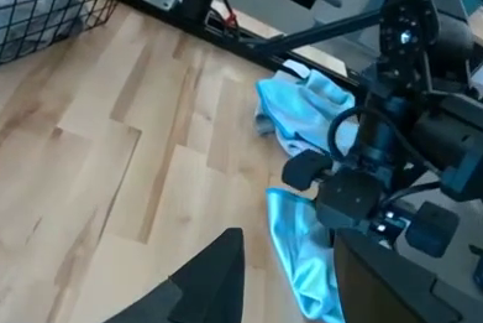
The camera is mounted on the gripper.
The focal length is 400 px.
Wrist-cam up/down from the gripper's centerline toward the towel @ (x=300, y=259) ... down
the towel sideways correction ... 4 cm right
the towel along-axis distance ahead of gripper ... 28 cm
